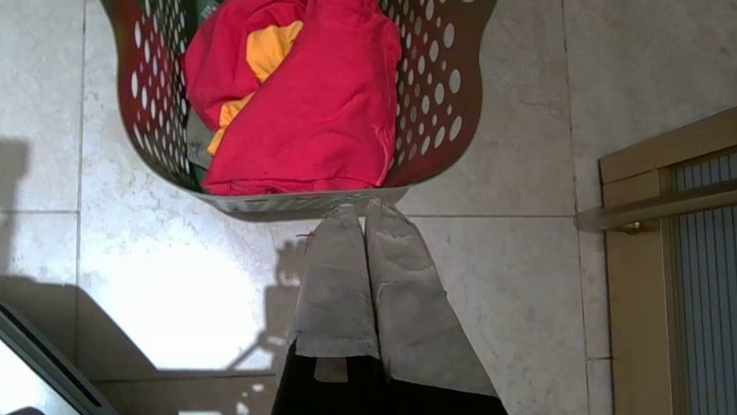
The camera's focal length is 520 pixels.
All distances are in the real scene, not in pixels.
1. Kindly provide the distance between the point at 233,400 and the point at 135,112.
Around 408 mm.
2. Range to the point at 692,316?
Around 662 mm.
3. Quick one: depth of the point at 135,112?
Around 385 mm.
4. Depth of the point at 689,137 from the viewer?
Around 665 mm.
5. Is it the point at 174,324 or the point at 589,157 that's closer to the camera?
The point at 174,324.
